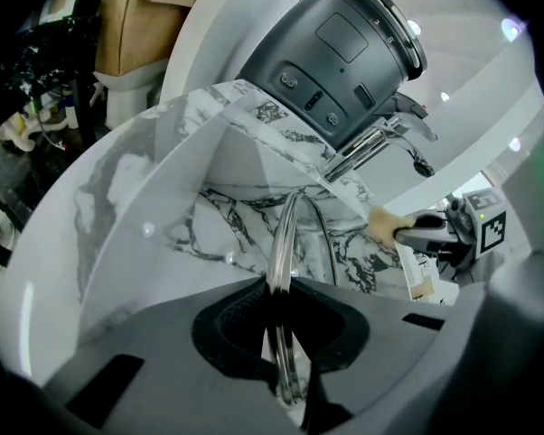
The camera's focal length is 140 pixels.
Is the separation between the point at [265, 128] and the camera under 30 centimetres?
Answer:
Yep
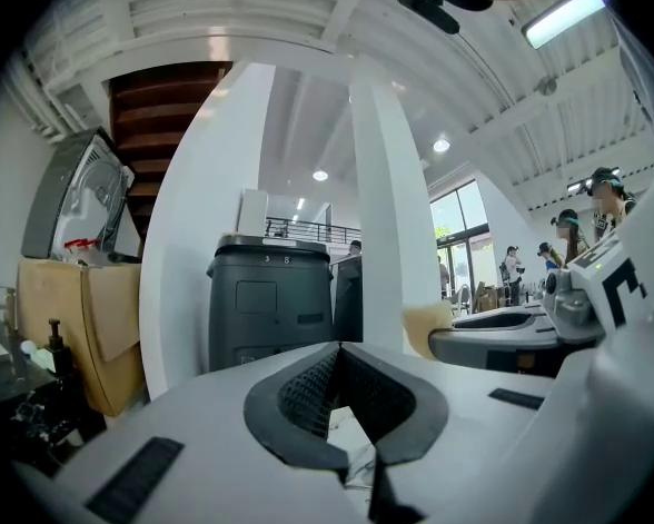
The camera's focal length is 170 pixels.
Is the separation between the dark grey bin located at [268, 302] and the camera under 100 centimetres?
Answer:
Yep
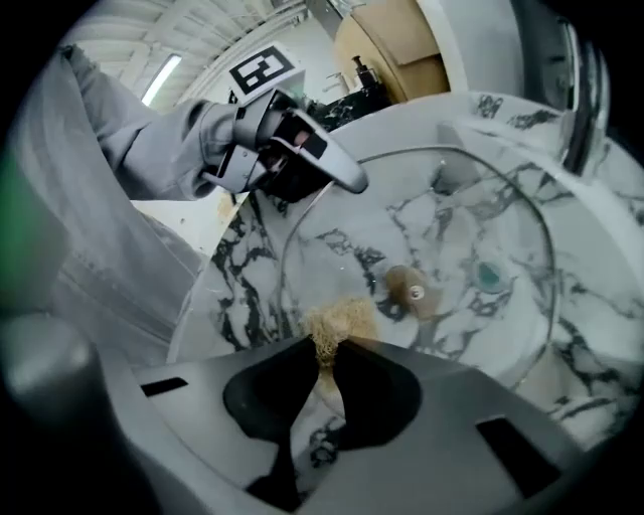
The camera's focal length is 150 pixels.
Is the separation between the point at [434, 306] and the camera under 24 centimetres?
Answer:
Yep
